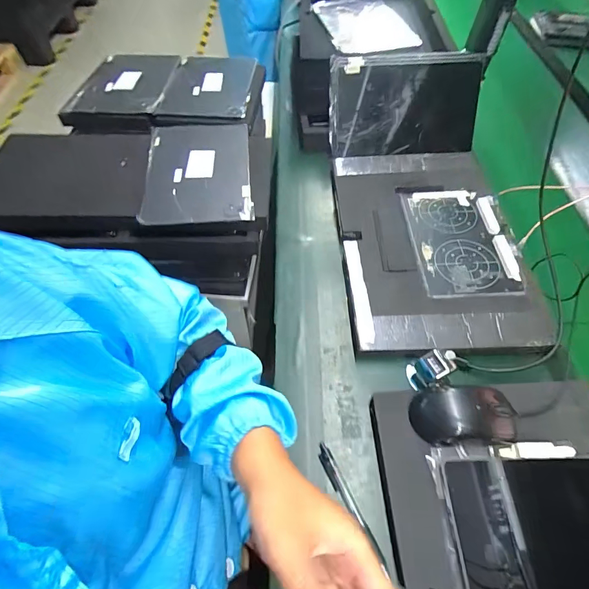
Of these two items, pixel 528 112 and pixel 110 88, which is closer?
pixel 110 88

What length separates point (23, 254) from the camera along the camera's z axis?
0.234 metres

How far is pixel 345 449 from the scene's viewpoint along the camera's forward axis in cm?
41.9

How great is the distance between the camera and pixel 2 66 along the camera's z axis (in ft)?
5.446

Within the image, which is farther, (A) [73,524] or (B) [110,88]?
(B) [110,88]

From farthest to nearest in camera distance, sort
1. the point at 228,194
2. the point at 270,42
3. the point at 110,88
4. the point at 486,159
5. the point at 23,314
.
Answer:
the point at 486,159
the point at 270,42
the point at 110,88
the point at 228,194
the point at 23,314

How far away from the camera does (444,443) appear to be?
0.395m

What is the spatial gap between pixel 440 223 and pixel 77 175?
637 millimetres

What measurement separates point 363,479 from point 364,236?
33.8cm

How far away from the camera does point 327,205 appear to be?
622 millimetres

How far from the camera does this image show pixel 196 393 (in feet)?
1.069

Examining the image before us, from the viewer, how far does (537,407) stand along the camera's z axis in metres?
0.422

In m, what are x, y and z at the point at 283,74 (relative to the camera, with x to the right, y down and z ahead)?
(-0.032, -0.626, 1.029)

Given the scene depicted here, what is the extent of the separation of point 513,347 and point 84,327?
1.552ft

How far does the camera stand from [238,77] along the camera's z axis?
75.5 cm

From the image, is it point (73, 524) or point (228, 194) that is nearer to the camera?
point (73, 524)

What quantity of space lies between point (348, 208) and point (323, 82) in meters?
0.248

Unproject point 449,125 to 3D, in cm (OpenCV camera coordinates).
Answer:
(32.2, -35.0, 75.0)

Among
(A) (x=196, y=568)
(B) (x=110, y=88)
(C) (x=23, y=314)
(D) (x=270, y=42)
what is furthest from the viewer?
(D) (x=270, y=42)

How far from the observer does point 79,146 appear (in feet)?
2.077

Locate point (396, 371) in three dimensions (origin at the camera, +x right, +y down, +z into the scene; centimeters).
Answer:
(13.6, 10.2, 48.1)

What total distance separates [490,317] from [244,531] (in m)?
0.459

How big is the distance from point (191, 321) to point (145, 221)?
223mm
